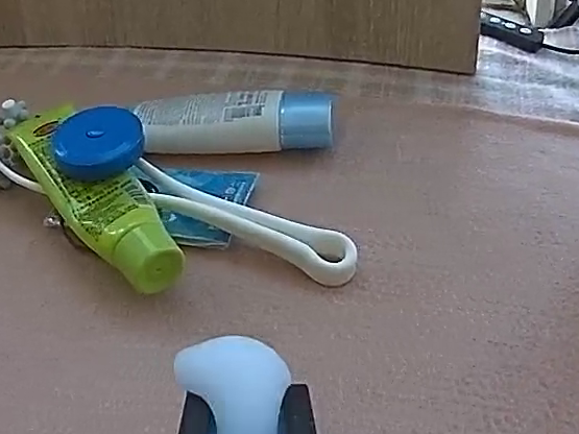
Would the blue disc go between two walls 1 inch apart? No.
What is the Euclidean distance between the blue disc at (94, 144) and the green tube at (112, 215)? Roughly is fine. 2 inches.
